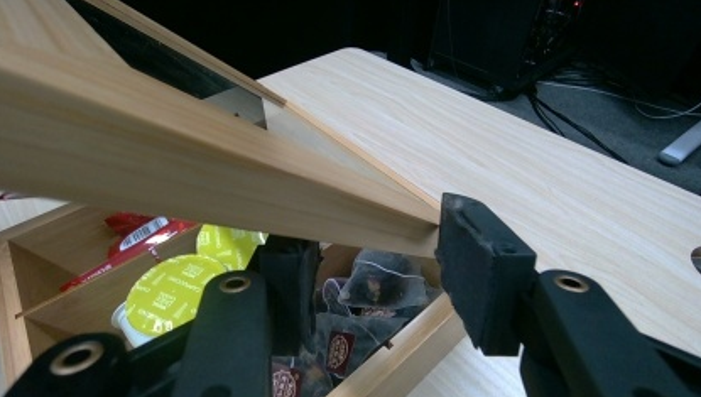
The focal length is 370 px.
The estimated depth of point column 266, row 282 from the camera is 7.2 cm.
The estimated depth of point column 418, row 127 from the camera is 45.0 cm.
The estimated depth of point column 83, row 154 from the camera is 4.2 cm.
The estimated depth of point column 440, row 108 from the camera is 48.0 cm.
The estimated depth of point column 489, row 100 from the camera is 170.6 cm.
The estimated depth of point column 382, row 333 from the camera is 19.5 cm.
